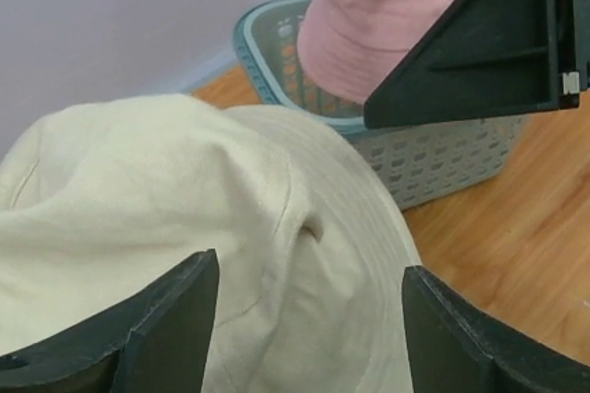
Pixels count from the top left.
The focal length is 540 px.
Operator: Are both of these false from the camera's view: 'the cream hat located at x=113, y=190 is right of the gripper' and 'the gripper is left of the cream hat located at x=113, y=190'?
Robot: yes
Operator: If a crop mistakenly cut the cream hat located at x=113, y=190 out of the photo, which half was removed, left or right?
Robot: left
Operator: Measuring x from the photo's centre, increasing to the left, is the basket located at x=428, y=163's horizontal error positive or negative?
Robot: negative
